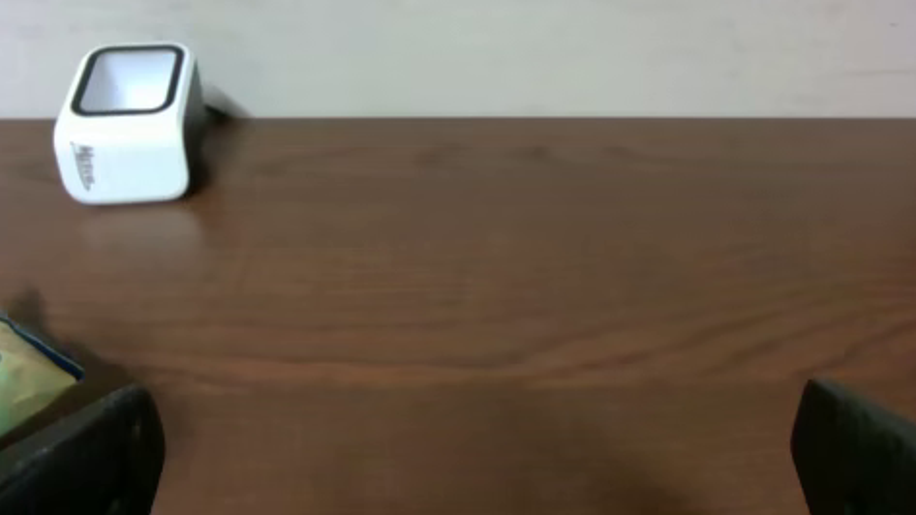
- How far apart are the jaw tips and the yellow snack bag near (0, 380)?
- Approx. 24.3 centimetres
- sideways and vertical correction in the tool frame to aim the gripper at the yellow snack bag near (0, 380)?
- Left: 18.7 centimetres, down: 9.3 centimetres
